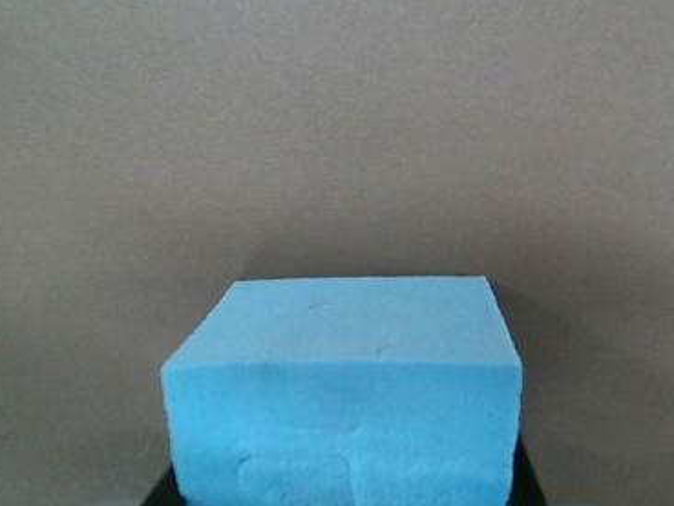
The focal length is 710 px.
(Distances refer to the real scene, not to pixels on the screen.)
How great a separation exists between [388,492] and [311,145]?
78 mm

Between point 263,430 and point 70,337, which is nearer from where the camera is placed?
point 263,430

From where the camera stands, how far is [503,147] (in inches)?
6.35

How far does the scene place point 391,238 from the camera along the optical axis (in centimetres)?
16.9

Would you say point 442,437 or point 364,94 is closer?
point 442,437

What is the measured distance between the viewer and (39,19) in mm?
164

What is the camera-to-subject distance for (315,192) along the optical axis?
0.549 feet

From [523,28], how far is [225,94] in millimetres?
70

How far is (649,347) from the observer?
0.172 metres

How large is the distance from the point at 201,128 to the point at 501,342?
0.084 meters

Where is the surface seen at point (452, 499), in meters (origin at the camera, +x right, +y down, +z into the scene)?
(0.021, 0.043, 0.128)

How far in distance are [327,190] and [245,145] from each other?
0.071 feet

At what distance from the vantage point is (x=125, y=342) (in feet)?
0.598

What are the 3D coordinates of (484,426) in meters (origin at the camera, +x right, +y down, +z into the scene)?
(0.026, 0.030, 0.123)

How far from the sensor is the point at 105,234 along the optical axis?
0.578ft

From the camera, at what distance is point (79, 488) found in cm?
19.5

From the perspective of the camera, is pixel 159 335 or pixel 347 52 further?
pixel 159 335

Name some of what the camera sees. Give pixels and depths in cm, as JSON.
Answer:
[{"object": "blue block", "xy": [342, 435], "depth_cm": 12.5}]
